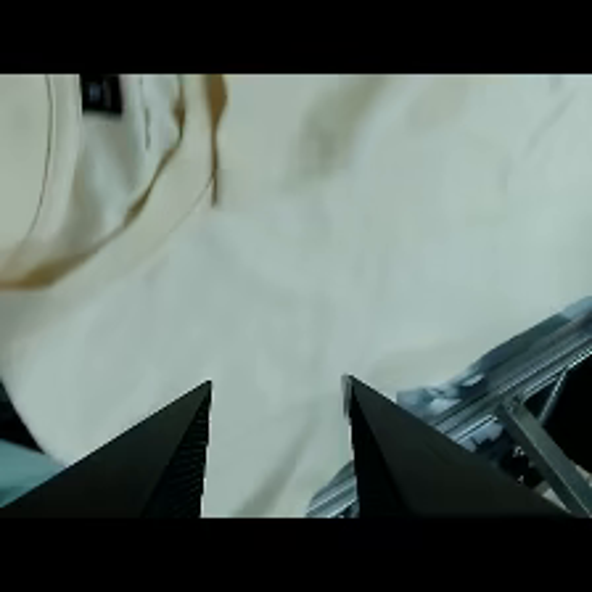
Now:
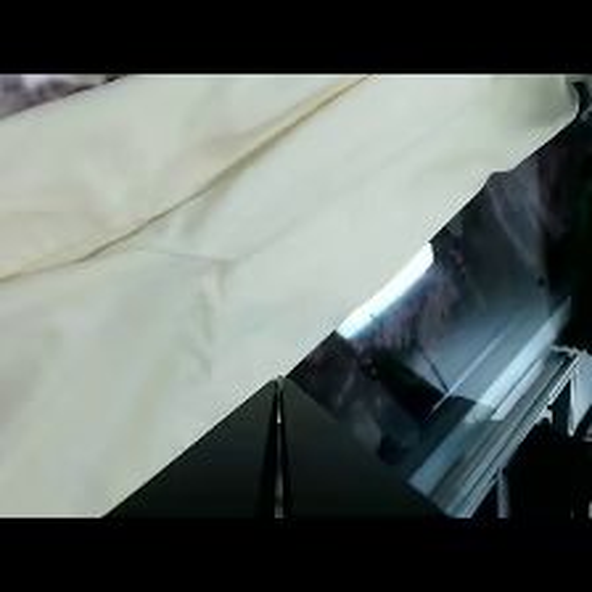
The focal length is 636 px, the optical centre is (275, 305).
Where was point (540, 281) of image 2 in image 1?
out of view
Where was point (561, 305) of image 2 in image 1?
out of view
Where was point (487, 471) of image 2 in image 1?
[554, 369]
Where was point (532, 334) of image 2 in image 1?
out of view
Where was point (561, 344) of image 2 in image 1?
out of view
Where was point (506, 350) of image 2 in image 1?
out of view
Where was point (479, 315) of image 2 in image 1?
out of view
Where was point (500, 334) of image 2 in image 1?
out of view
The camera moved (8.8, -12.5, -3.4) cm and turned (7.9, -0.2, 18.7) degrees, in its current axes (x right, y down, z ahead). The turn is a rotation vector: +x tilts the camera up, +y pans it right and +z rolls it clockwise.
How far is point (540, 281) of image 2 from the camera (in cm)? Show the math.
Match in image 1: out of view, so can't triangulate
Depth ~ 79.2 cm
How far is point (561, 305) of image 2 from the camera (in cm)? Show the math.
Match in image 1: out of view, so can't triangulate
Depth ~ 80.6 cm
